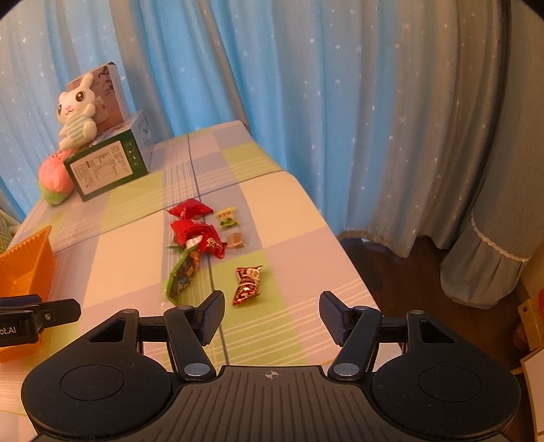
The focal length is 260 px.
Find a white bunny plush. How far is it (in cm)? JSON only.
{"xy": [76, 109], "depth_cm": 42.3}
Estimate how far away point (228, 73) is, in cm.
63.3
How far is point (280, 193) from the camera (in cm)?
42.8
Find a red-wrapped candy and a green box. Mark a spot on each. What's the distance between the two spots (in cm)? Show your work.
Red-wrapped candy: pixel (189, 209), depth ≈ 38.7 cm
Green box: pixel (118, 157), depth ≈ 50.5 cm
Gap across the image ≈ 27.4 cm
Depth gap = 50.5 - 38.7 = 11.8 cm
Straight-line distance = √(gap across the image² + depth gap²) = √(27.4² + 11.8²) = 29.8 cm
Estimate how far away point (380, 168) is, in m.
0.98
